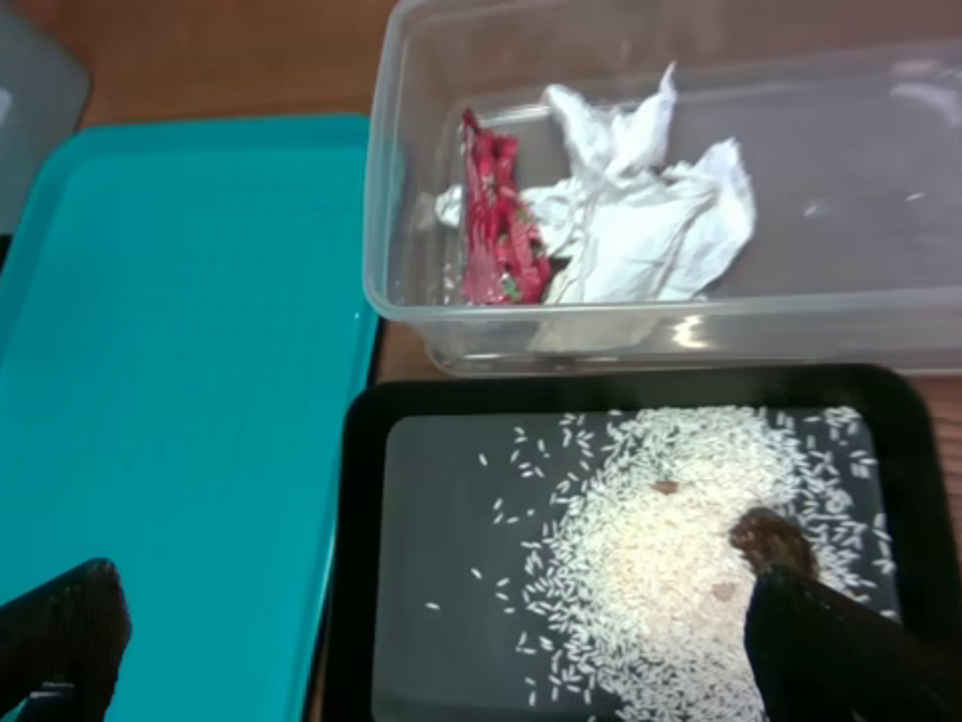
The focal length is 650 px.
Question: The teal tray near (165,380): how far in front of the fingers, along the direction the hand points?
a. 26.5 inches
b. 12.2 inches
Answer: b

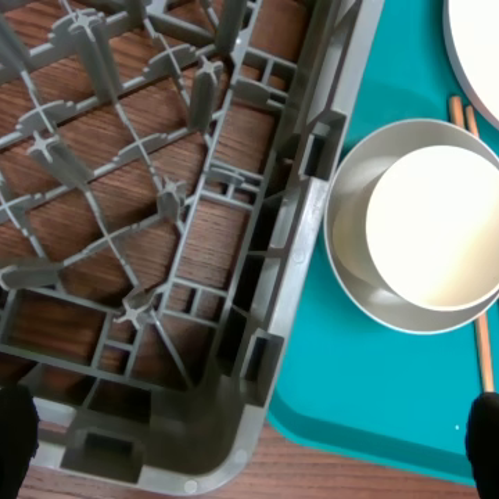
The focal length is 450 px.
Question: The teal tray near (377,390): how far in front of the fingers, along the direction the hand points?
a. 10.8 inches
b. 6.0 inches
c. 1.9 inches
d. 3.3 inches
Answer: b

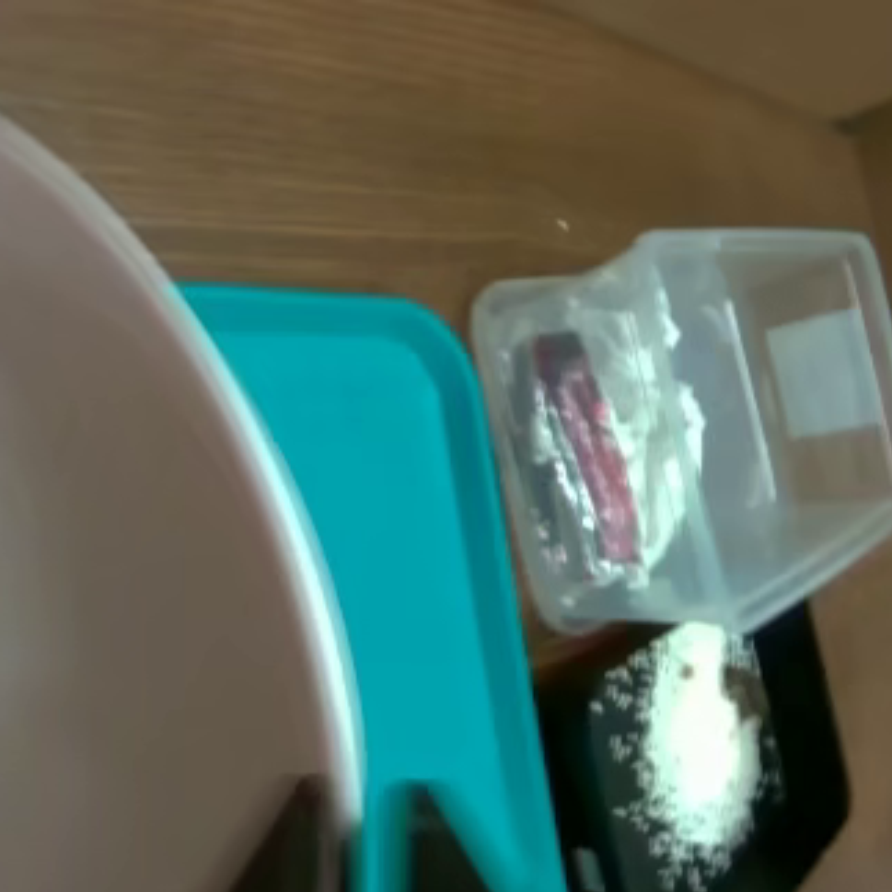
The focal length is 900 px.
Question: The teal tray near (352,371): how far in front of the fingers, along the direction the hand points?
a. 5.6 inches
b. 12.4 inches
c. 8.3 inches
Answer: b

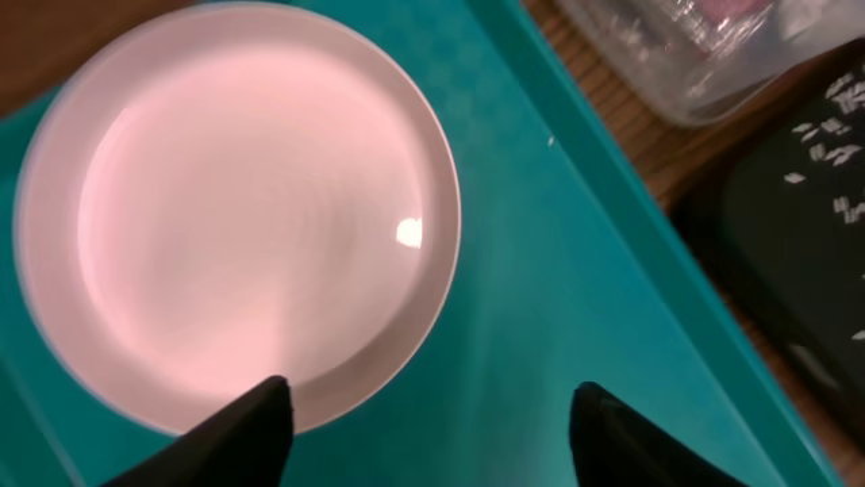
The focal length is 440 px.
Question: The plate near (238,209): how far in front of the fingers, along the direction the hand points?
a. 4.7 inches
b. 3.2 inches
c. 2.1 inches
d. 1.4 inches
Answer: a

